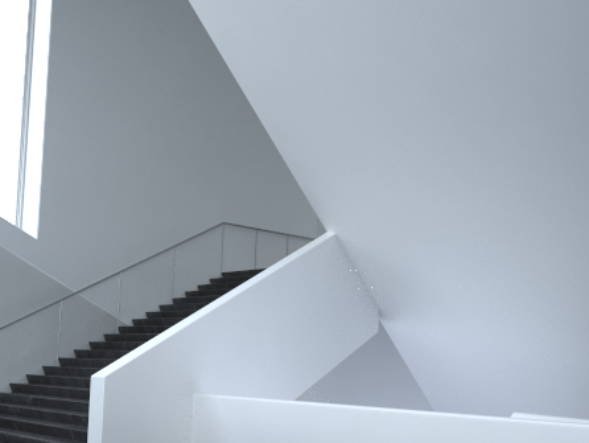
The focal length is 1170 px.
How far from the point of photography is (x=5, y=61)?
22.0m

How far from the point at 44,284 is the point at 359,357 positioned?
808 cm

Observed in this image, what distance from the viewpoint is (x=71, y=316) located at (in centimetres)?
2221

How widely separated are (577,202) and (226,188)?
13.5 m

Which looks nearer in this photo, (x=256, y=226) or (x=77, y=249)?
(x=77, y=249)

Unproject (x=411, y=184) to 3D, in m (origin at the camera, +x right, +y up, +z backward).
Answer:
(1.53, 0.49, -15.75)

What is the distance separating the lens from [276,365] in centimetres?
1743

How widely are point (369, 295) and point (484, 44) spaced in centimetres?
861

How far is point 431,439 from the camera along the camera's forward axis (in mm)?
11748

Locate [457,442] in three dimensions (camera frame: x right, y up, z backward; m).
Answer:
(1.54, -2.11, -11.45)

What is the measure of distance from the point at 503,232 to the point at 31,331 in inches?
395

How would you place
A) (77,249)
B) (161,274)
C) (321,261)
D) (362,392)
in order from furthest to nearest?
(362,392) → (161,274) → (77,249) → (321,261)

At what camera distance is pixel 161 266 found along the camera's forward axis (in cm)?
2420

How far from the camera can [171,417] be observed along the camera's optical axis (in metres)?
15.1

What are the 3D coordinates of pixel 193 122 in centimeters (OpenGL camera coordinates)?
(-218, 214, -2521)

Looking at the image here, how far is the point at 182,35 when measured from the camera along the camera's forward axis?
82.4 feet

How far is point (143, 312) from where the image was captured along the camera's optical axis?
77.8 ft

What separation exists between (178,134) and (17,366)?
6.41 metres

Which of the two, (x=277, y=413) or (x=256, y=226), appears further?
(x=256, y=226)

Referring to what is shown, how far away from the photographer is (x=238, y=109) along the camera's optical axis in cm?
2640

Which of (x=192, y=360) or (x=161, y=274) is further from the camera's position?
(x=161, y=274)

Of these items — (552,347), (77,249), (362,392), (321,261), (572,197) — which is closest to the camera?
(572,197)

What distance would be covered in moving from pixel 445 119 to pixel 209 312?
14.2 feet
